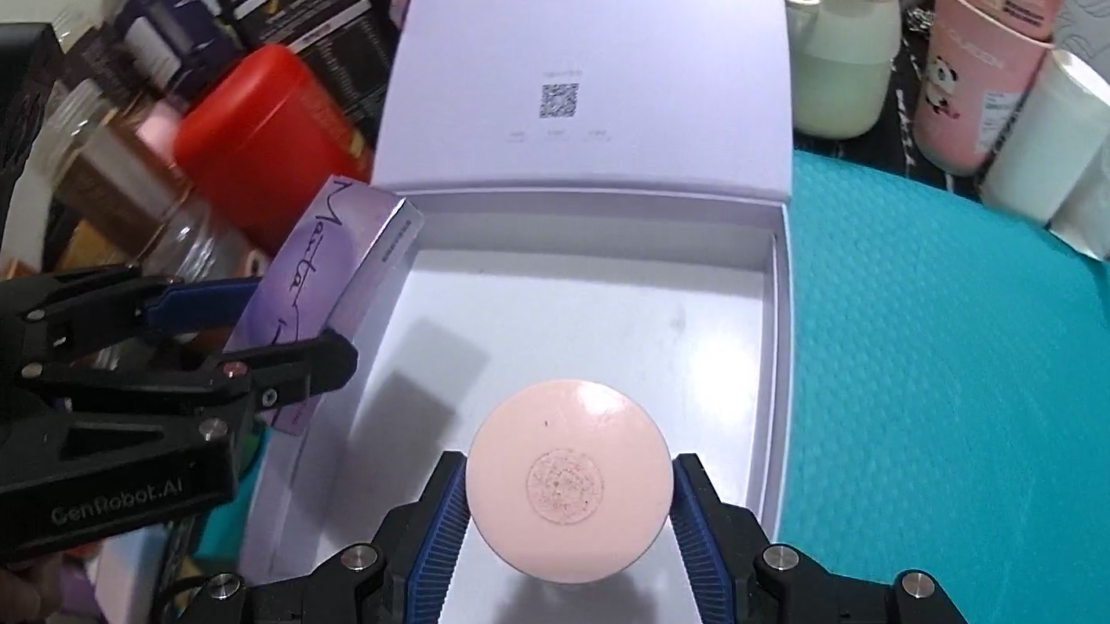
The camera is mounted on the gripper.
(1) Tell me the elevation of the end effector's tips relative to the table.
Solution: 9.3 centimeters.
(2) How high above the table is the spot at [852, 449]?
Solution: 0.0 centimeters.
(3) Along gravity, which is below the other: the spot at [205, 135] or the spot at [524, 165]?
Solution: The spot at [524, 165].
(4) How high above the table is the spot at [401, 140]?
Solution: 6.5 centimeters.
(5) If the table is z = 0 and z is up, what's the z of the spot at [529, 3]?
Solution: 10.0 centimeters.
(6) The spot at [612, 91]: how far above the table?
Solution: 7.5 centimeters.
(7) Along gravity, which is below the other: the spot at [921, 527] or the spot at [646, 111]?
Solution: The spot at [921, 527].
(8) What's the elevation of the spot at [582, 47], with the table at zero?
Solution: 8.6 centimeters.
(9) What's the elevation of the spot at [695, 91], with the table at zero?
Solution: 7.5 centimeters.
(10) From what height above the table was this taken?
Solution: 22.3 centimeters.
